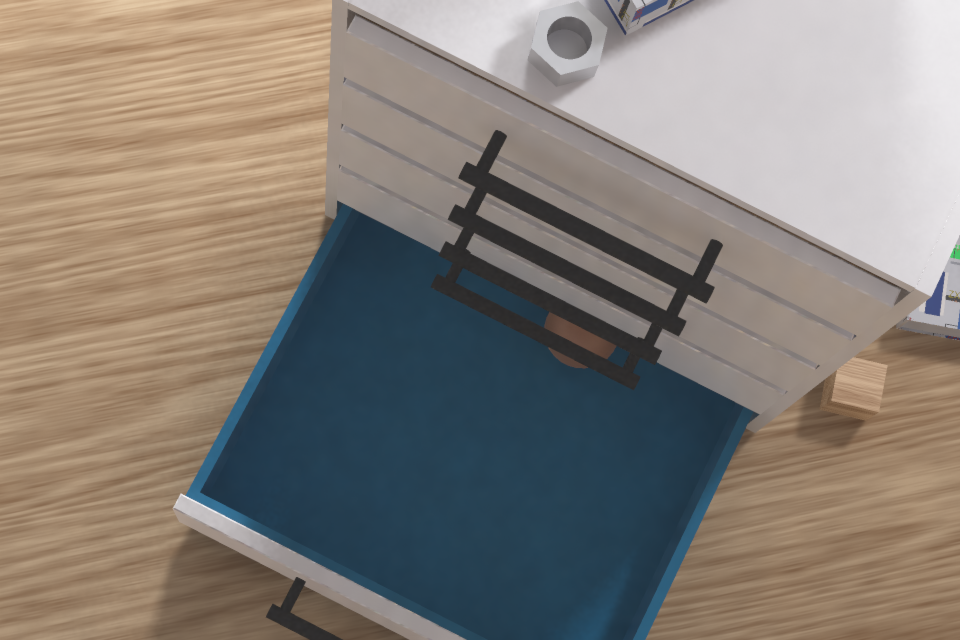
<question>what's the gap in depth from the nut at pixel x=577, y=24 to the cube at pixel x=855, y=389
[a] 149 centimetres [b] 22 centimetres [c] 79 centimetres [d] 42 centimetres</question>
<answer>[d] 42 centimetres</answer>
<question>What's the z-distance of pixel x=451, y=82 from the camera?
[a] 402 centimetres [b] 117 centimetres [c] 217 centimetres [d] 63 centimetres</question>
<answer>[b] 117 centimetres</answer>
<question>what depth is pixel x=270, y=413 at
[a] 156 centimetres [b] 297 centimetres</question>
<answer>[a] 156 centimetres</answer>
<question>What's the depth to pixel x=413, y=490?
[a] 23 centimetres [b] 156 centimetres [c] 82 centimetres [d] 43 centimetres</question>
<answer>[b] 156 centimetres</answer>
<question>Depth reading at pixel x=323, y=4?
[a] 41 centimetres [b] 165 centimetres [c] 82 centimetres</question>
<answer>[b] 165 centimetres</answer>
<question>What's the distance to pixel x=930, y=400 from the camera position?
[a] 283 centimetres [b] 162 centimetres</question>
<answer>[b] 162 centimetres</answer>
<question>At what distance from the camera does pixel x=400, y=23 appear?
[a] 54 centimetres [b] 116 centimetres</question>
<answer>[b] 116 centimetres</answer>
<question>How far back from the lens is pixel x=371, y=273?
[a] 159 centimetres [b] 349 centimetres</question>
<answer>[a] 159 centimetres</answer>
